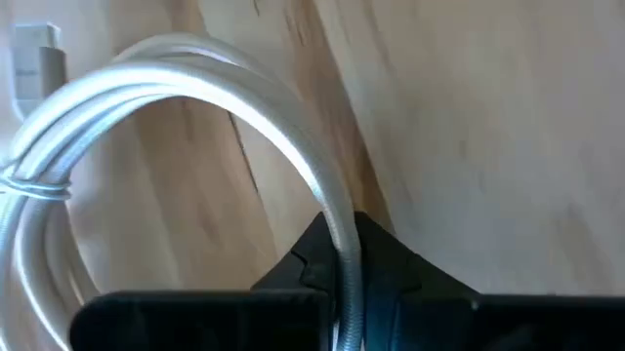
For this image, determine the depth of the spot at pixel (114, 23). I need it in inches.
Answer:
5.8 inches
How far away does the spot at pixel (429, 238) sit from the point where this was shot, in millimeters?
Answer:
113 millimeters
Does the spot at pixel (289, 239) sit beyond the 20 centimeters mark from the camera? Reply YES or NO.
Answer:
NO
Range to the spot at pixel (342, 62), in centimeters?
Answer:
12.2 centimeters
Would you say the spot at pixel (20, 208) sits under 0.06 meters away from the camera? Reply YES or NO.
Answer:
NO
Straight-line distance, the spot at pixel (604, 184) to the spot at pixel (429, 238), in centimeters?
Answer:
5.8 centimeters
